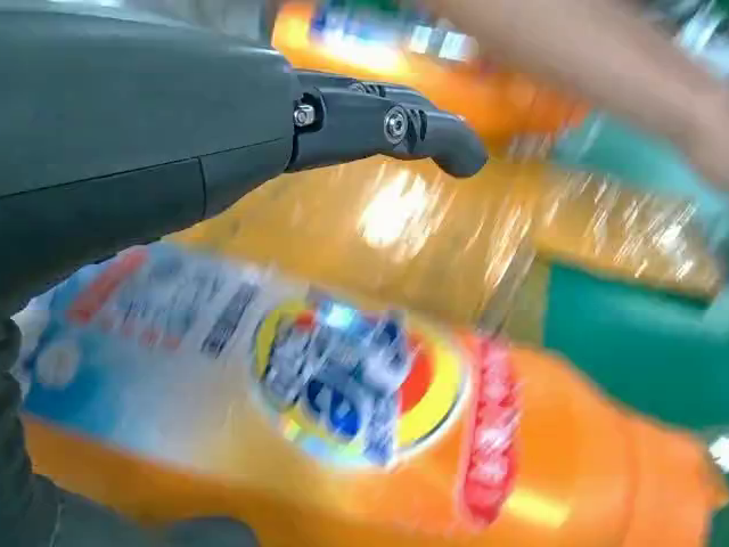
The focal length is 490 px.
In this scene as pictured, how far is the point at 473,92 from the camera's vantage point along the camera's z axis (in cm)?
30.1

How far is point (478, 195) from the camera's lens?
1.032 feet

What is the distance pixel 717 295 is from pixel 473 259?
0.467 feet

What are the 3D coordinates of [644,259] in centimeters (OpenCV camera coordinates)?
(16.7, -0.9, 29.4)

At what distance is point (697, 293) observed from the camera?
0.920 ft

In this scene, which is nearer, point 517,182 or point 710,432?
point 710,432

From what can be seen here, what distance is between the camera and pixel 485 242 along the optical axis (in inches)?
11.32

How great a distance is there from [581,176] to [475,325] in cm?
17.3

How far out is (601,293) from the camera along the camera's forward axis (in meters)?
0.273

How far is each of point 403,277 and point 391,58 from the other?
141 millimetres

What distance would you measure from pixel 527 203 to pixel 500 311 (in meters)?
0.100

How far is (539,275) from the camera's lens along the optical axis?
275 mm

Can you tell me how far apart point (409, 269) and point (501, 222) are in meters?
0.076

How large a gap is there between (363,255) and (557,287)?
0.355ft

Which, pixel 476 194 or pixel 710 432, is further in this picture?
pixel 476 194

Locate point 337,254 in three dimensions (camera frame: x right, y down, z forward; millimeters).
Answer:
(-15, -10, 267)

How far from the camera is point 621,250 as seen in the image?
29.7 cm

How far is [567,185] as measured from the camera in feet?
1.108

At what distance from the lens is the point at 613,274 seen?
28.3cm

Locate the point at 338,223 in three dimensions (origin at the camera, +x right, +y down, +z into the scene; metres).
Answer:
(-0.015, -0.028, 0.281)
